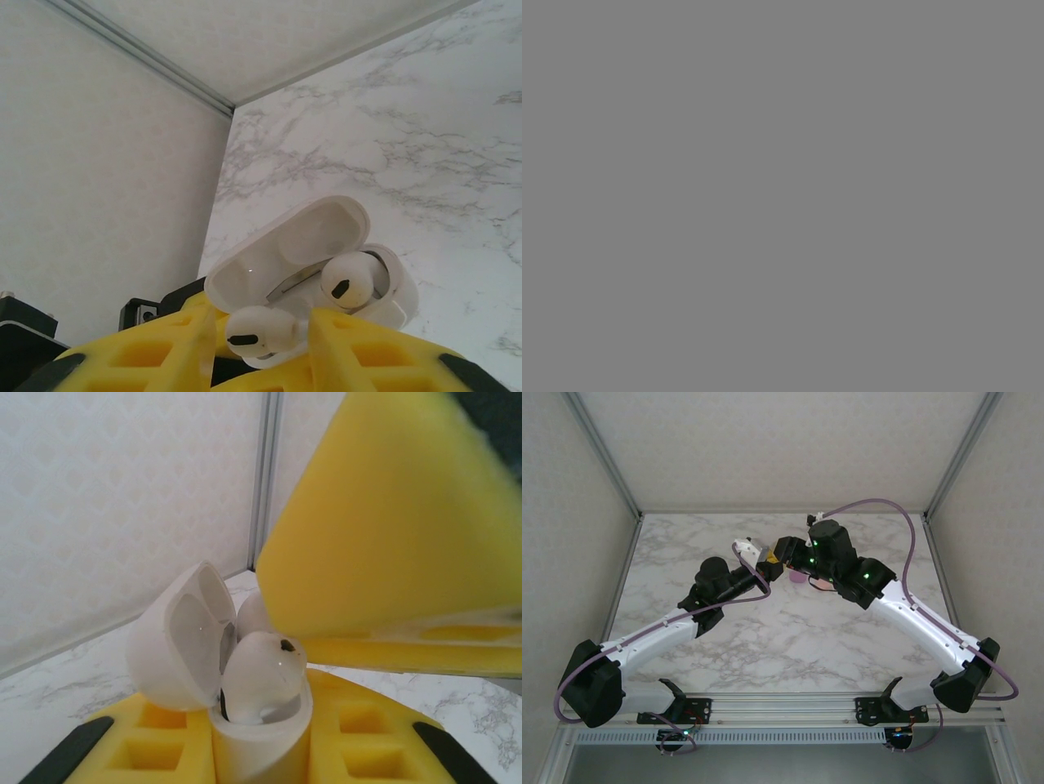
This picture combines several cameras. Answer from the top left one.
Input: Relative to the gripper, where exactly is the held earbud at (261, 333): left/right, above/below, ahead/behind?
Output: 1 mm to the left, 5 mm down, 2 mm back
